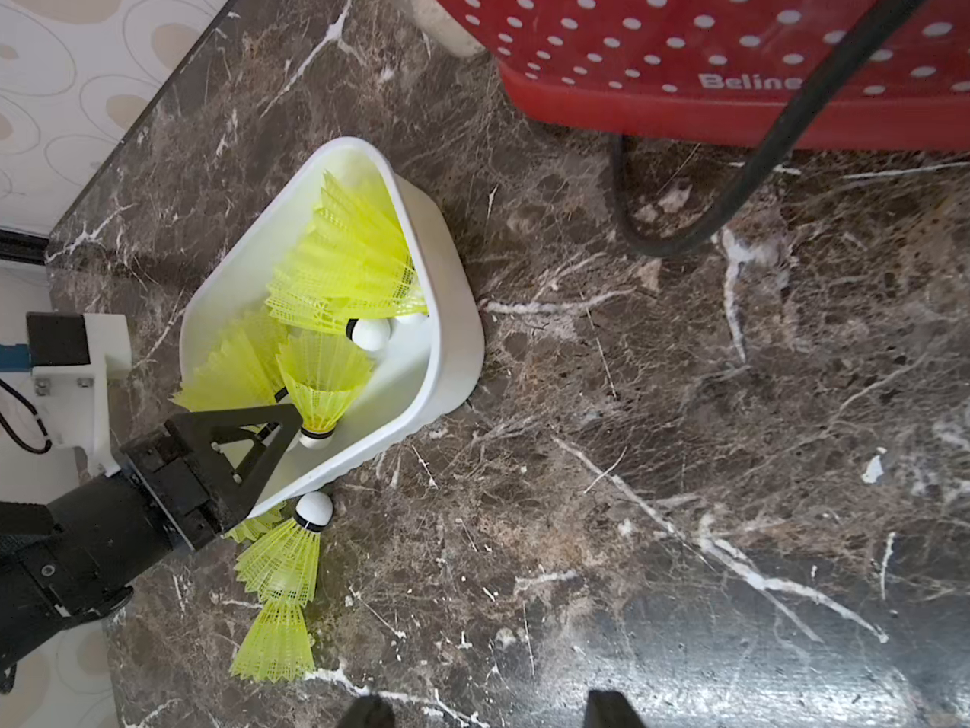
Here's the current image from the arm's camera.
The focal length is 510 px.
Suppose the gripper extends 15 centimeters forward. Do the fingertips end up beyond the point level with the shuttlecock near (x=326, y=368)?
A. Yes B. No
B
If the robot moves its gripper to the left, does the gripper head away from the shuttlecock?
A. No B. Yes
A
